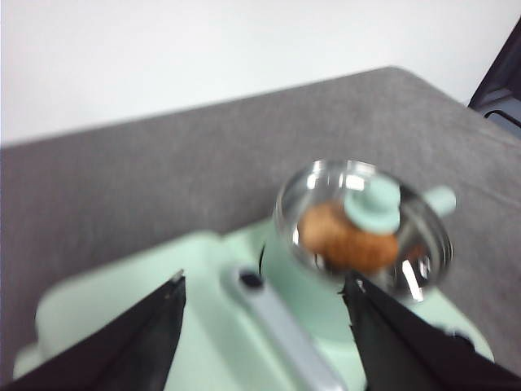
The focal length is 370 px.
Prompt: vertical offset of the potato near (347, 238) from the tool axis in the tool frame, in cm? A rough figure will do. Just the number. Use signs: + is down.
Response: 8

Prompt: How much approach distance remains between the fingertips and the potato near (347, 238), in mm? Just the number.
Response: 191

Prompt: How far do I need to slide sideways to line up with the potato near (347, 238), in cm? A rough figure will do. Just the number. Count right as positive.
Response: 7

